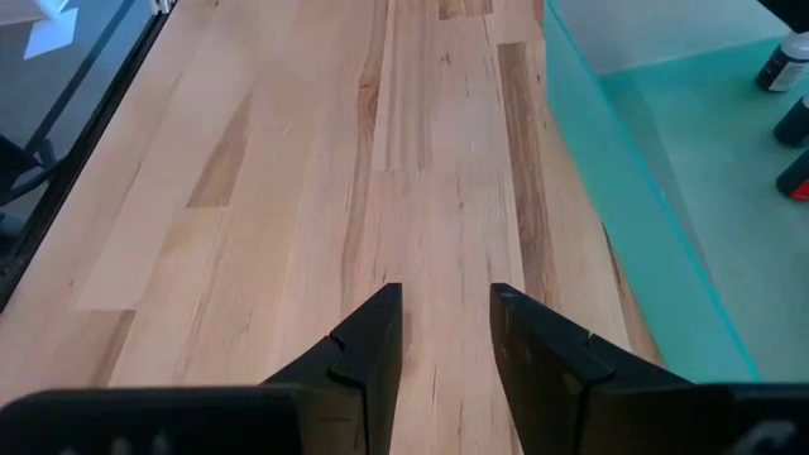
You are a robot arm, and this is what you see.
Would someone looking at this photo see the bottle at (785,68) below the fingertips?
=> no
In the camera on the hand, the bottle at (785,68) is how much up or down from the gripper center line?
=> up: 6.0 cm
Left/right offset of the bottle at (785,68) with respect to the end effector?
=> right: 20.0 cm
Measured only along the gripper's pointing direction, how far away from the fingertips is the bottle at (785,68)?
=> 15.2 cm
